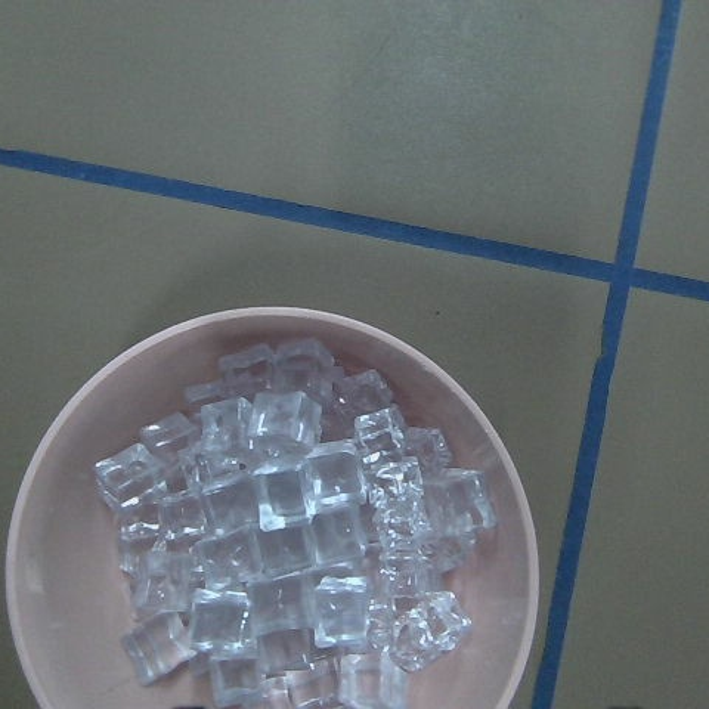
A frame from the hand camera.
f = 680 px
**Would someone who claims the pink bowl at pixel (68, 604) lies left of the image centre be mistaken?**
No

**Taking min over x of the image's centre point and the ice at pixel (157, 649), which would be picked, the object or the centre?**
The object

